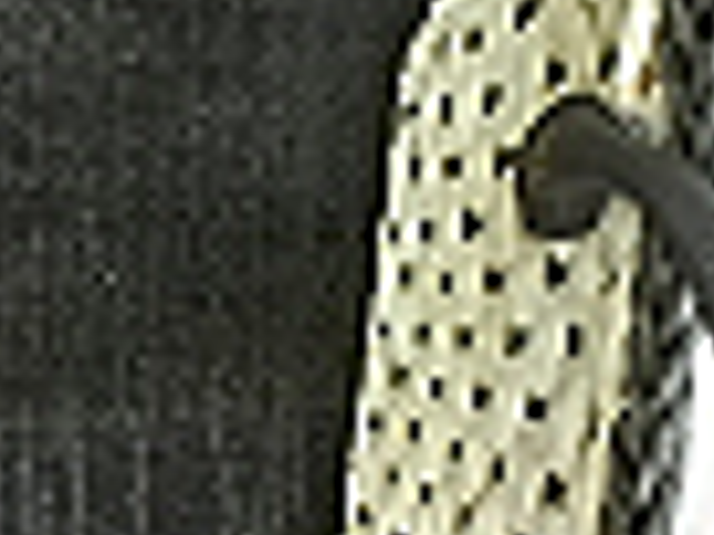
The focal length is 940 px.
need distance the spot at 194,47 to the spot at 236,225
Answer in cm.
approximately 5.5cm
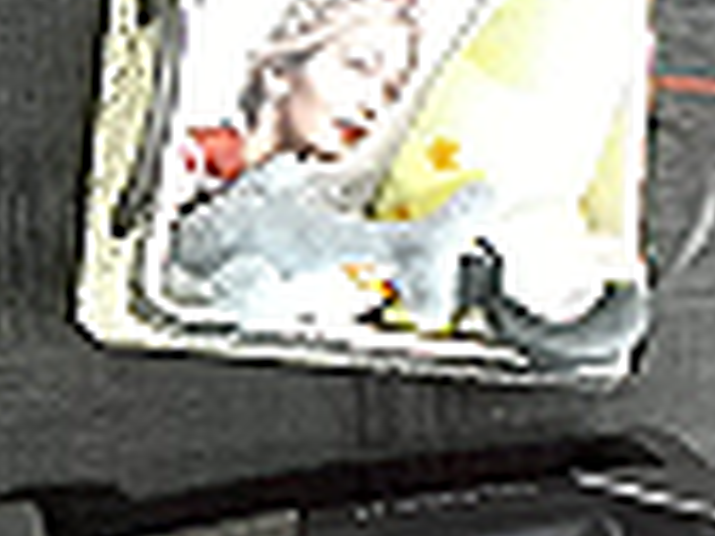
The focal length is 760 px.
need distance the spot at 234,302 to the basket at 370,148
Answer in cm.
approximately 17.8cm
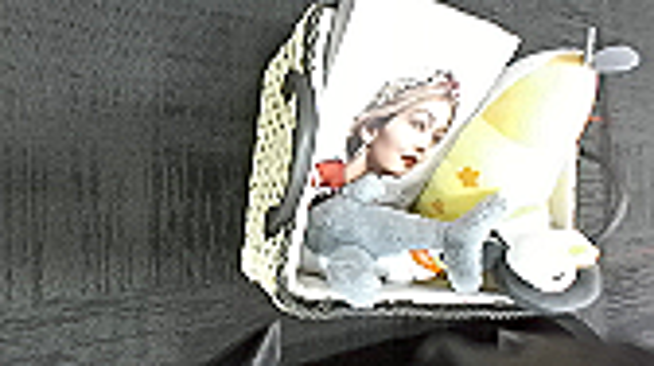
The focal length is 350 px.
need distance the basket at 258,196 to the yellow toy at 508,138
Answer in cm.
approximately 27.6cm
